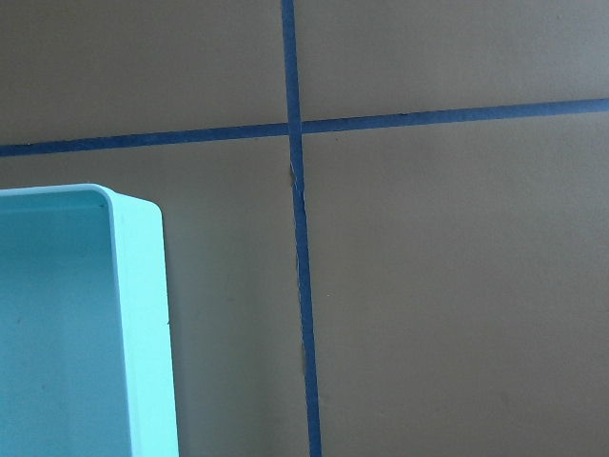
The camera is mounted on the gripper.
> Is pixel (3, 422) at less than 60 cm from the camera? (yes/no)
Yes
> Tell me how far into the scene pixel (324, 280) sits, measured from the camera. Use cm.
37.5 cm
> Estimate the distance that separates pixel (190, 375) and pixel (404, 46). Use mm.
334 mm
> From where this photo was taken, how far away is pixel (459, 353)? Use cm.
37.3 cm
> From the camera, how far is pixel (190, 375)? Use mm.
382 mm
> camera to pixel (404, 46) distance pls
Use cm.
36.5 cm
